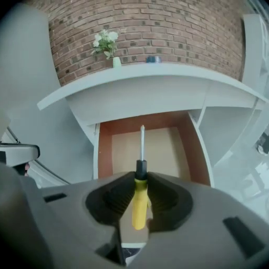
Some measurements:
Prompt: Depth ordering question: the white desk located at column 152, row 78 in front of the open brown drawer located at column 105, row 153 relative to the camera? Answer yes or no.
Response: yes

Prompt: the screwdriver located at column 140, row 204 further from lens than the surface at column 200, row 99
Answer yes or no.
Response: no

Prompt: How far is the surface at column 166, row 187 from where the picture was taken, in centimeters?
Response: 6.7 cm

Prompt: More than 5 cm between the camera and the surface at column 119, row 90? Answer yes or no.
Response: yes

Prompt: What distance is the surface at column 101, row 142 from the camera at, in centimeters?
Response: 22.6 cm

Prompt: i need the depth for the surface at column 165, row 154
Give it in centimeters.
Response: 26.6 cm

